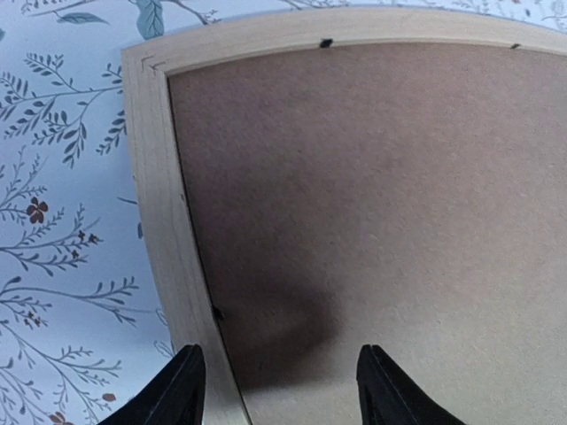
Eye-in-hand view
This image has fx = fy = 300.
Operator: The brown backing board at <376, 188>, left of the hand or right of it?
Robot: right
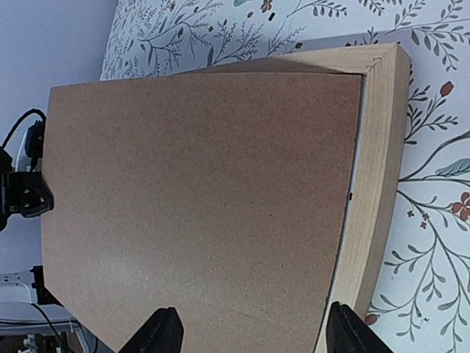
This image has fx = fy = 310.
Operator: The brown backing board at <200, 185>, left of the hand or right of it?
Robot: left
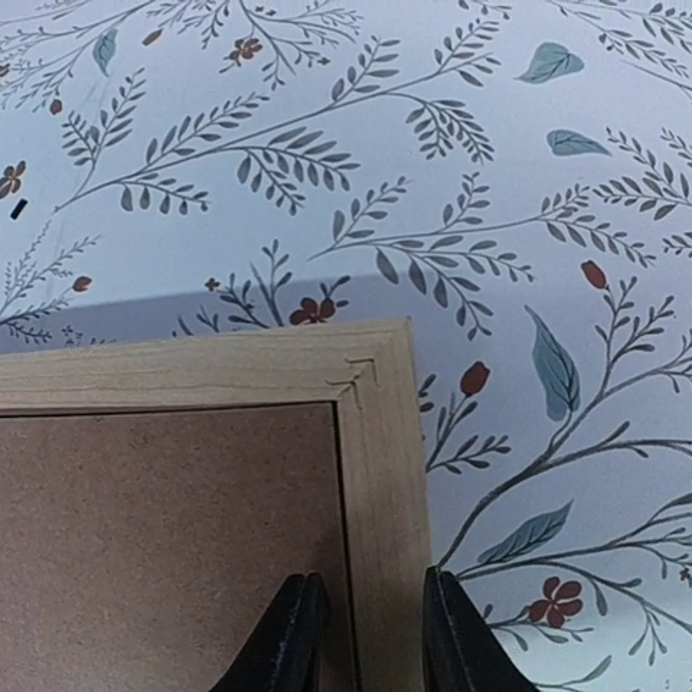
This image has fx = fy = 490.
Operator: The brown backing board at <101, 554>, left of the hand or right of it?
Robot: left
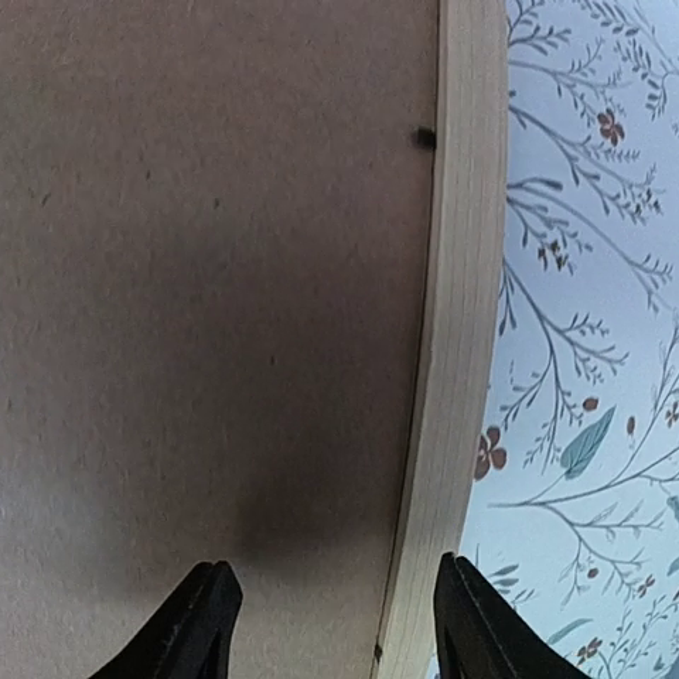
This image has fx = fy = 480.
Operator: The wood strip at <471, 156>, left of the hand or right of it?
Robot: right
